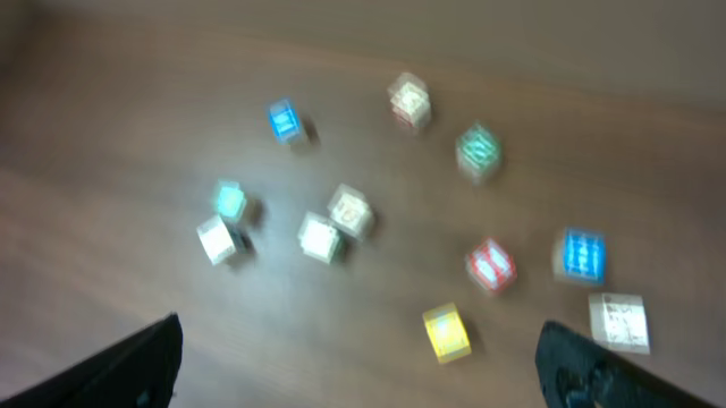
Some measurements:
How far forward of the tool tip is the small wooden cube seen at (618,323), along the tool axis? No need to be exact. Roughly 0.16 meters ahead of the tips.
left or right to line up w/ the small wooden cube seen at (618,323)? Right.
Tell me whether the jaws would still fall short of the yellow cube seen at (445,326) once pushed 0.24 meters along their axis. no
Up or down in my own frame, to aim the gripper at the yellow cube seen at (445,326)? It's down.
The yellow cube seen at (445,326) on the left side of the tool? no
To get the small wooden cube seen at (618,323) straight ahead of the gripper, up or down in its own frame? Go down.
